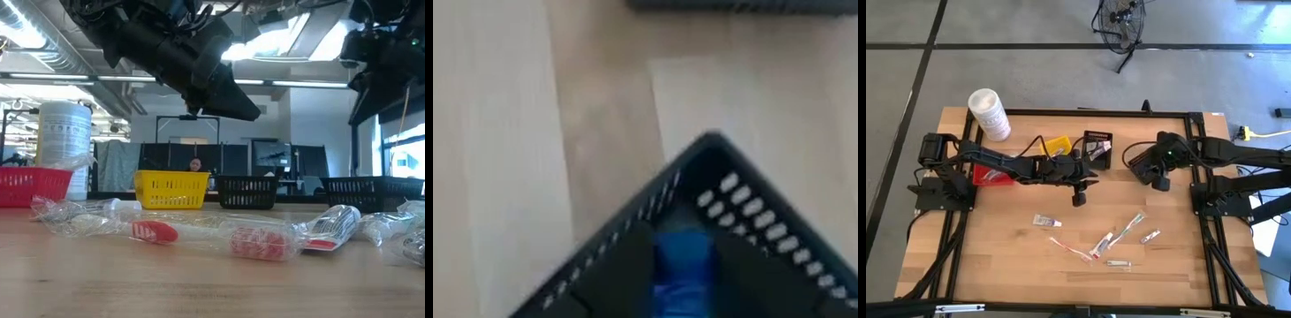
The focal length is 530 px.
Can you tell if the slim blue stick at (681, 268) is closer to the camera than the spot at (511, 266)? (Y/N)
Y
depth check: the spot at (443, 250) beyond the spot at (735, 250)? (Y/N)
Y
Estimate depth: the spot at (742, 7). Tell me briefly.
Relative to the camera, the spot at (742, 7) sits at a depth of 26.9 centimetres.
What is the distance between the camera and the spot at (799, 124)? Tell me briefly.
The spot at (799, 124) lies at roughly 27.6 centimetres from the camera.
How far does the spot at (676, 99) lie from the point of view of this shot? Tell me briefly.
The spot at (676, 99) sits 26.6 centimetres from the camera.
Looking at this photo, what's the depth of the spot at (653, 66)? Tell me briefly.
The spot at (653, 66) is at a depth of 26.8 centimetres.
